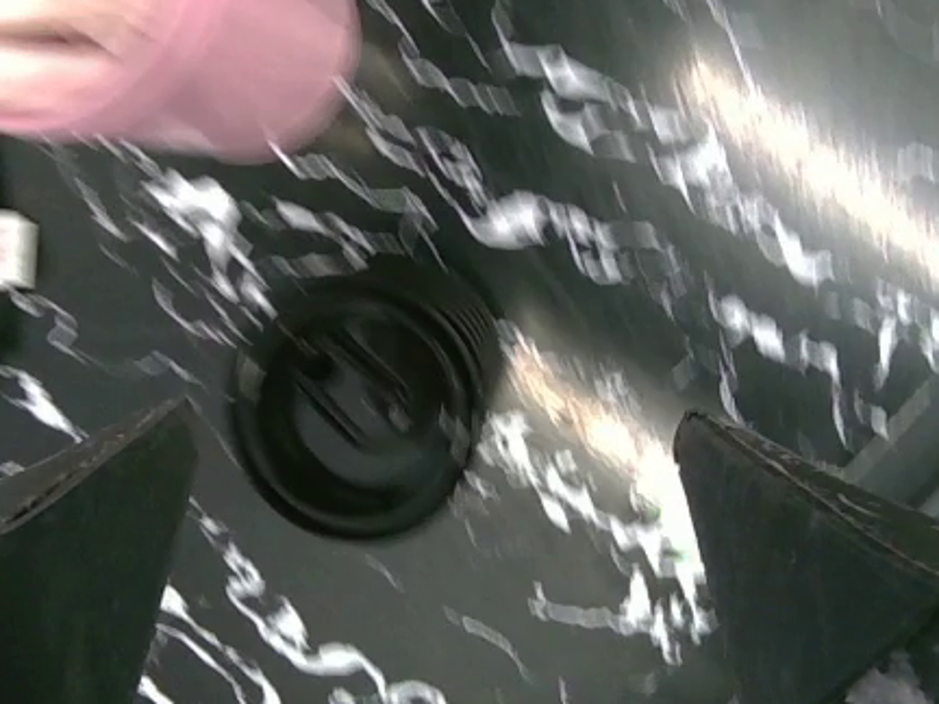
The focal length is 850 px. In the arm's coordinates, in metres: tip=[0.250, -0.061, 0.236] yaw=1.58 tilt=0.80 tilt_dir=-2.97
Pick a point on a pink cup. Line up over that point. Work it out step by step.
Pink cup: pixel (240, 59)
Going straight down, the gripper lands at: (526, 325)
Error right in the image ≈ -0.084 m
Error up in the image ≈ 0.090 m
Image right, in the arm's axes = (cos(yaw), sin(yaw)) = (cos(1.58), sin(1.58)) = (-0.009, 1.000)
Image up, in the arm's axes = (-sin(yaw), cos(yaw)) = (-1.000, -0.009)
Move = error right × image right + error up × image up = -0.084 × (-0.009, 1.000) + 0.090 × (-1.000, -0.009) = (-0.089, -0.085) m
Target = tip + move = (0.250, -0.061) + (-0.089, -0.085) = (0.161, -0.146) m
Length of the move = √((-0.089)² + (-0.085)²) = 0.123 m
Already lined up (within 0.02 m)? 0.123 ≥ 0.02, so no
